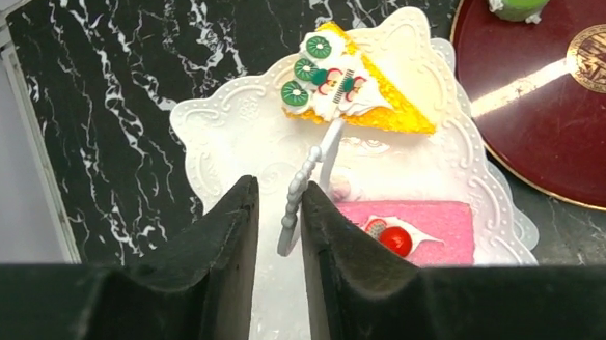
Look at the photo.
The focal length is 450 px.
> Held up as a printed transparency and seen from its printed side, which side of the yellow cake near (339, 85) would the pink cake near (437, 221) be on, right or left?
right
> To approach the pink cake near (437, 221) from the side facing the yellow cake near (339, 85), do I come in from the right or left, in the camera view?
left
